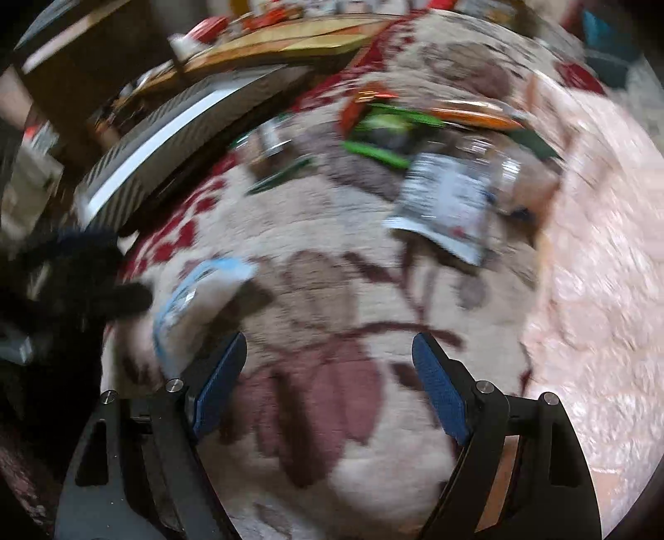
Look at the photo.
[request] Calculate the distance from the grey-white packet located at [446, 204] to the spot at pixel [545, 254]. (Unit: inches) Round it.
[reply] roughly 3 inches
